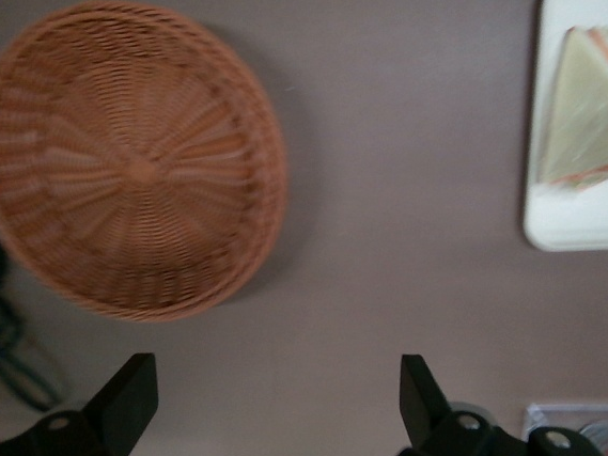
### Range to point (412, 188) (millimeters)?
Approximately 425 mm.

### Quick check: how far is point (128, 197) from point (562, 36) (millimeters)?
Approximately 447 mm.

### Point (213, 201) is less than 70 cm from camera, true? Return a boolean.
True

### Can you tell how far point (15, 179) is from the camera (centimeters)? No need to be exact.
Approximately 41 cm.

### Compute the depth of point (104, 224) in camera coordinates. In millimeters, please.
Approximately 437 mm.

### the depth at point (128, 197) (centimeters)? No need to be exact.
Approximately 43 cm.

